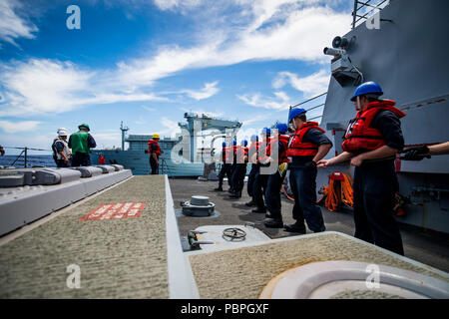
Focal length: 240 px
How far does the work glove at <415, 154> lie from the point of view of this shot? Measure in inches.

83.9 inches

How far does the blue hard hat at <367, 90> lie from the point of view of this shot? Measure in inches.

97.4 inches

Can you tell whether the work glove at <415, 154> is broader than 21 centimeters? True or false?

False

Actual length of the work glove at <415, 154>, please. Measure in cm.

24.9 centimeters

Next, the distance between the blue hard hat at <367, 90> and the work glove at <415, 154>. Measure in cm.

76.9 centimeters

